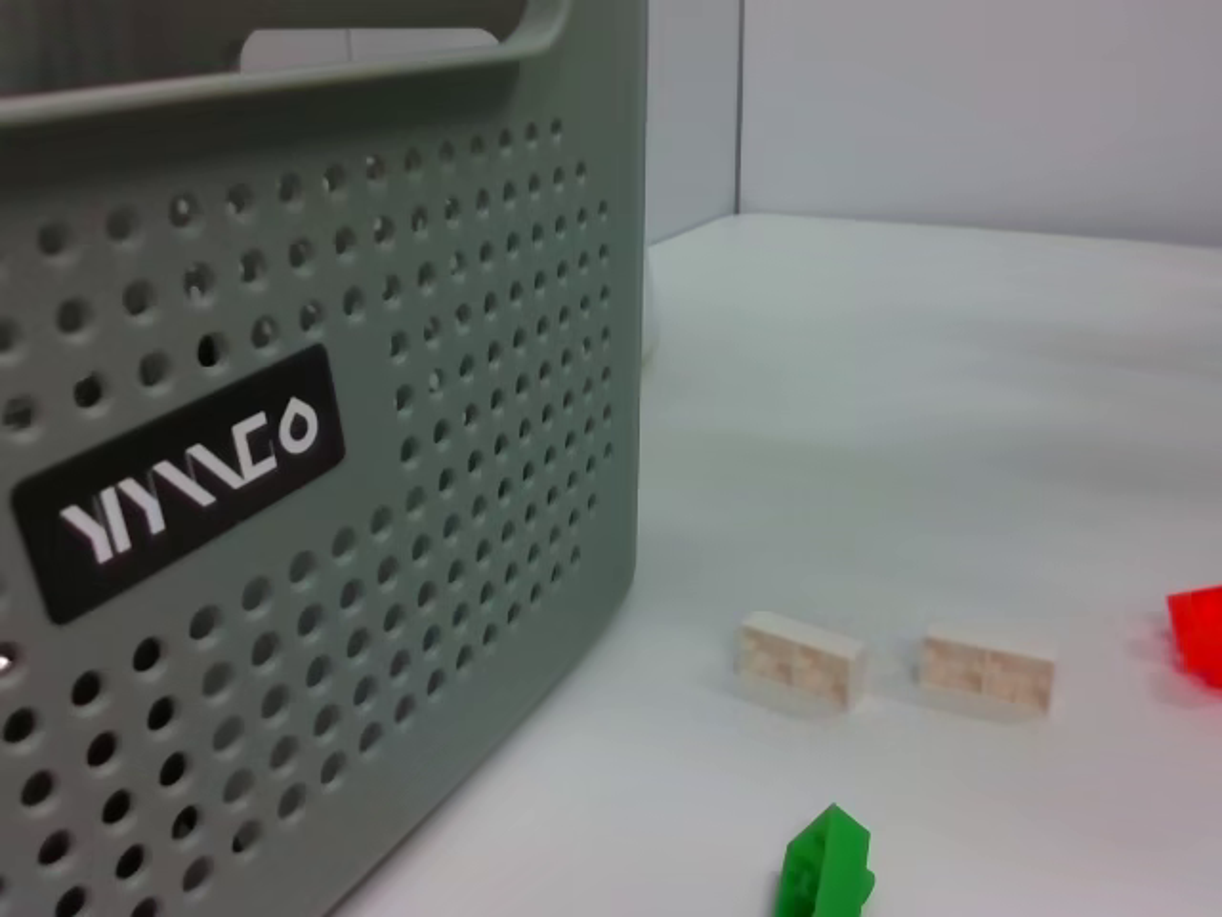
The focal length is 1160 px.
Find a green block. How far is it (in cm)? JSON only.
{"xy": [825, 877], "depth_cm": 21.5}
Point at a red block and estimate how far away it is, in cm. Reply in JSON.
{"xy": [1194, 610], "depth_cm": 30.3}
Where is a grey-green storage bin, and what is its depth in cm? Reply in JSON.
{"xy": [319, 310], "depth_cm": 19.0}
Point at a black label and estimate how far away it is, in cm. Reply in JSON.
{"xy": [107, 516], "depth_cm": 16.0}
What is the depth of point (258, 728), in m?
0.193
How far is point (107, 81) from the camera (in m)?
0.392
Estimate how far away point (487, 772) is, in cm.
27.2
